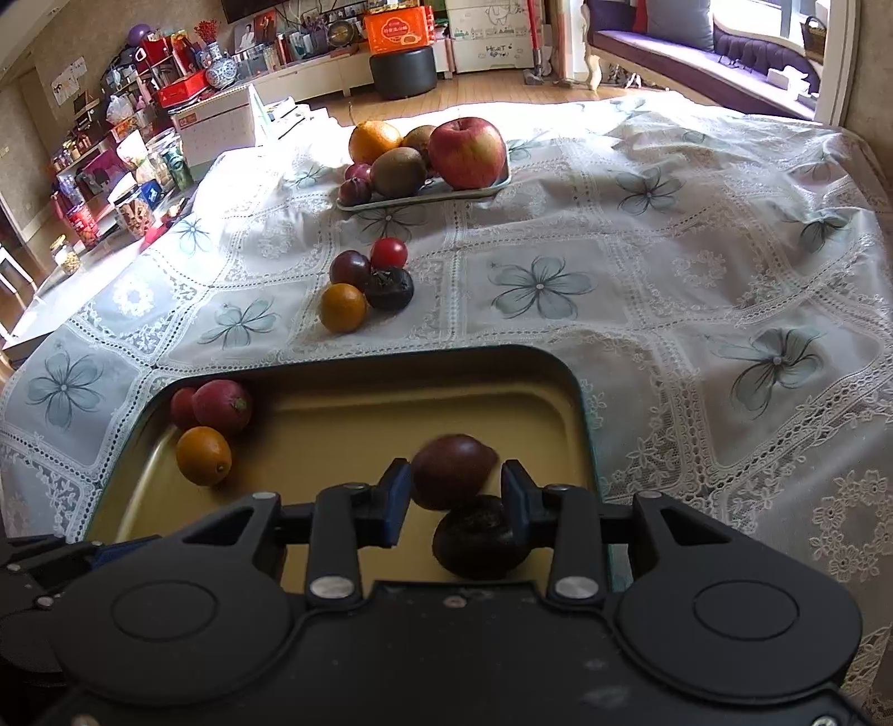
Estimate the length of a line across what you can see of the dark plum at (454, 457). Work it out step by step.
Real size ≈ 2.3 cm
Edge pixels: (453, 434), (457, 502)
Size in the image = sqrt((457 - 453)^2 + (502 - 434)^2) = 68 px
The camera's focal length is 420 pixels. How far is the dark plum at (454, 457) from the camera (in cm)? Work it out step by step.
Distance = focal length * real size / size in the image = 420 * 2.3 / 68 = 14.2 cm
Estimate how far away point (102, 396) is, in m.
0.255
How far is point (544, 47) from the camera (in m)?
2.035
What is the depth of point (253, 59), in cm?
233.6
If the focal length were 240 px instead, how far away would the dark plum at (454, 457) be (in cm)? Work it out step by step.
Distance = focal length * real size / size in the image = 240 * 2.3 / 68 = 8.1 cm
